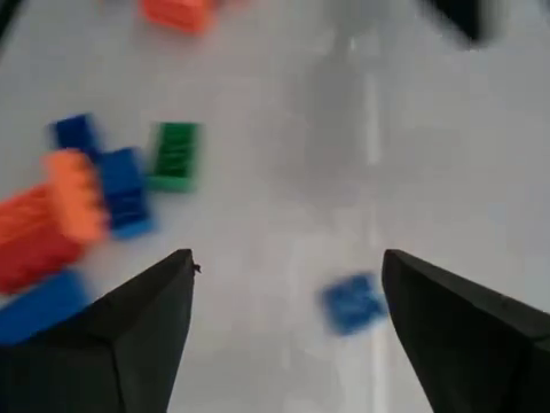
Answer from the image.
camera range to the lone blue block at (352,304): 0.237 m
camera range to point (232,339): 0.244 m
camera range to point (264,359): 0.241 m
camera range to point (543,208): 0.292 m
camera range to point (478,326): 0.070 m
